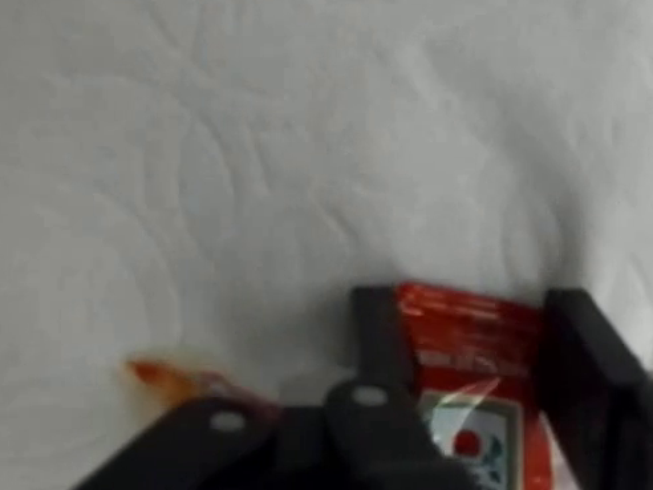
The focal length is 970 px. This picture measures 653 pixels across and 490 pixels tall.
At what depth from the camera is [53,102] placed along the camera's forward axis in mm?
162

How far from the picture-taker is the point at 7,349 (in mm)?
170

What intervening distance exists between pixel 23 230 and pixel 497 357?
8.4 centimetres

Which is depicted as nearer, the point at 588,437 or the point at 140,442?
the point at 140,442

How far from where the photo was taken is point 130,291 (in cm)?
16.9

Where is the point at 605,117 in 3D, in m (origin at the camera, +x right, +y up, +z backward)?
(0.047, 0.021, -0.166)

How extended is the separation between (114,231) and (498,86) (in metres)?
0.070

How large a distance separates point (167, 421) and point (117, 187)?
5.8cm

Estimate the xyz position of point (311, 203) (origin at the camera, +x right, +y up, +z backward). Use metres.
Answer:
(-0.003, 0.007, -0.167)

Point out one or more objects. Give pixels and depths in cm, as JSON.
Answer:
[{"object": "red sachet", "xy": [475, 355], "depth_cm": 16.6}, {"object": "white paper", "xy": [98, 102], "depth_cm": 16.2}]

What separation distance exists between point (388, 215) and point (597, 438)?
0.169ft

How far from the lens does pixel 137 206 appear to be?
166mm

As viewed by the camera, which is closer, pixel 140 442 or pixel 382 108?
pixel 140 442

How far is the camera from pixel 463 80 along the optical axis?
16.4cm

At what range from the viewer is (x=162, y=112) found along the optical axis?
0.535ft

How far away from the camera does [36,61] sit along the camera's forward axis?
0.161m

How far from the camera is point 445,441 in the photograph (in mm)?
167

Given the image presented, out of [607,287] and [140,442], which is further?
[607,287]
